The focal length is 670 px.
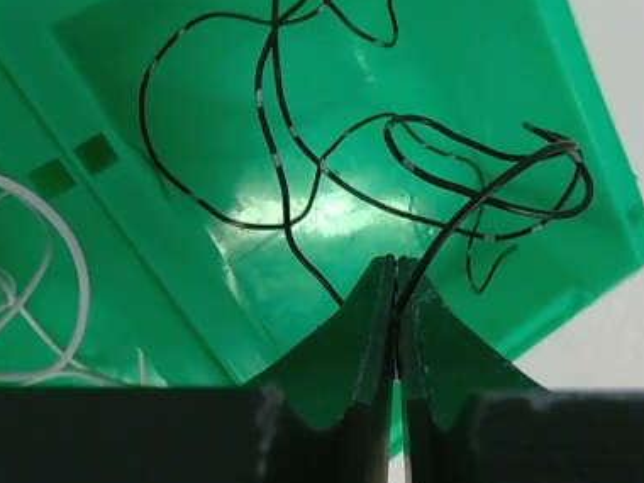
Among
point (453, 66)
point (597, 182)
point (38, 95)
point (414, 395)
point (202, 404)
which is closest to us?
point (202, 404)

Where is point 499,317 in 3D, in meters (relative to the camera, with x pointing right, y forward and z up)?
(0.063, 0.232, -0.027)

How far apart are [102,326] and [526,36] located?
0.510ft

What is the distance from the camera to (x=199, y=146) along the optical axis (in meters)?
0.214

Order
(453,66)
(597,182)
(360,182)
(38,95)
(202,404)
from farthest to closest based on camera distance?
1. (360,182)
2. (453,66)
3. (597,182)
4. (38,95)
5. (202,404)

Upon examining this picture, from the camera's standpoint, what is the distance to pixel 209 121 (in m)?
0.213

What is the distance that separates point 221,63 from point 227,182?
3.8 centimetres

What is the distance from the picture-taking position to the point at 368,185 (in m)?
0.236

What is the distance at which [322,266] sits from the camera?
239 millimetres

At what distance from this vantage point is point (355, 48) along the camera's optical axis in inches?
8.67

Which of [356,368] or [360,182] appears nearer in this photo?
[356,368]

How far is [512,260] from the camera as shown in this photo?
24.5 centimetres

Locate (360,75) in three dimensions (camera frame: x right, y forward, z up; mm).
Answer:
(13, 224, 57)

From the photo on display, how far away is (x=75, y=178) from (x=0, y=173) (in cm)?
1.5

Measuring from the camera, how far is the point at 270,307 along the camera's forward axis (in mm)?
237

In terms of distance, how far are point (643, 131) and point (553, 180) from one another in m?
0.099

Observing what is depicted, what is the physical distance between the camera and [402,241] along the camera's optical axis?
246 mm

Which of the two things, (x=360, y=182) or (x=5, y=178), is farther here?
(x=360, y=182)

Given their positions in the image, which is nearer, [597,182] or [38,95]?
[38,95]

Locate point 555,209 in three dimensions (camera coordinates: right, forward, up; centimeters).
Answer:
(7.7, 21.2, 1.0)

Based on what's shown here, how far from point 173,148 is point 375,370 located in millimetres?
146

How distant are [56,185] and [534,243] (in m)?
0.166

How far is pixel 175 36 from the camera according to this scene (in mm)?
203
